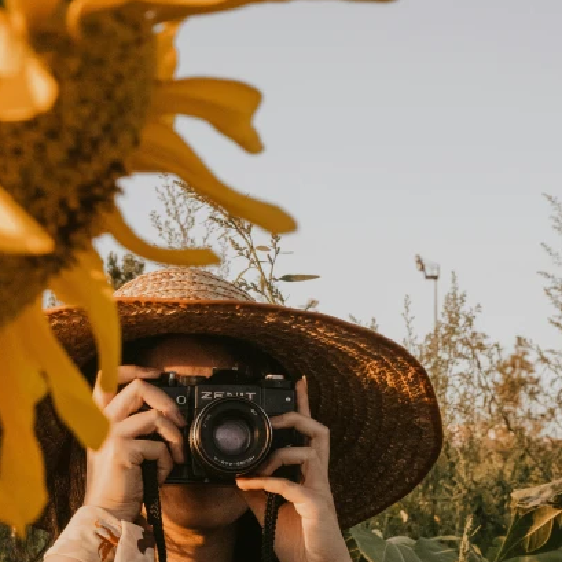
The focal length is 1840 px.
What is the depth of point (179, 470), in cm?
177.4
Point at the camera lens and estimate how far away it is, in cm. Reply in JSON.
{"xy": [231, 436], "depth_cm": 173.6}
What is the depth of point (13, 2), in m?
0.848
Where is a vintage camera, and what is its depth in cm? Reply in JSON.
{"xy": [228, 423], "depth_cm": 173.7}
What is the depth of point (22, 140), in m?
0.853
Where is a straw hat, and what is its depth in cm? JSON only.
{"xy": [307, 345], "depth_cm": 183.8}
